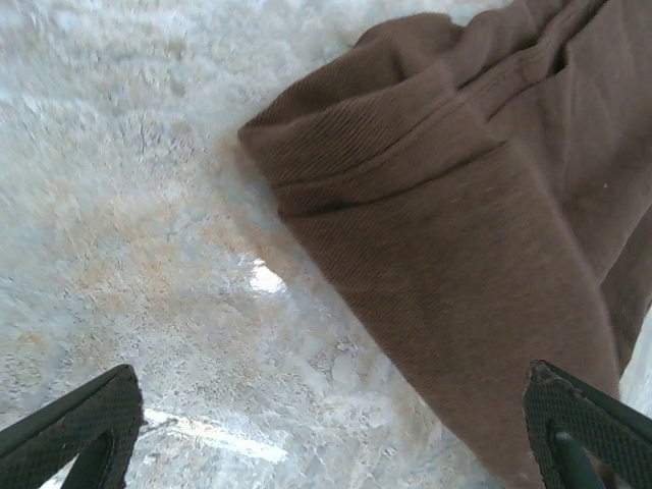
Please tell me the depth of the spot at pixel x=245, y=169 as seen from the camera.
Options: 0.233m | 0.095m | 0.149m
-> 0.149m
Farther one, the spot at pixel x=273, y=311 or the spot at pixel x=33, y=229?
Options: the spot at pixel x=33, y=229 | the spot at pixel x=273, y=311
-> the spot at pixel x=273, y=311
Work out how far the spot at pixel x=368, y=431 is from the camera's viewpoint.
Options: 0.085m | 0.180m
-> 0.180m
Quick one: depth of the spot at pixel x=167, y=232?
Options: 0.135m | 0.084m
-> 0.135m
